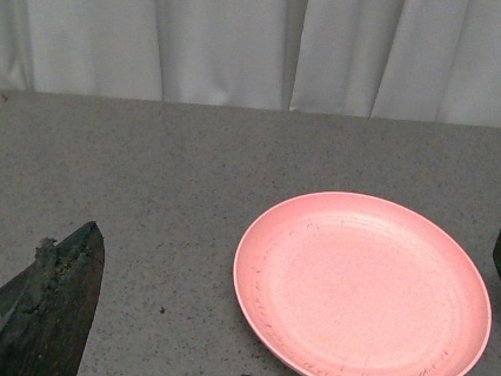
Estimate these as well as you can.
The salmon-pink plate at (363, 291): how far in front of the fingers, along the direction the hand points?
23.2 cm
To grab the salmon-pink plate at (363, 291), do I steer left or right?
Right
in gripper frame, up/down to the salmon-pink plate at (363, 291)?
Down 26.4 cm
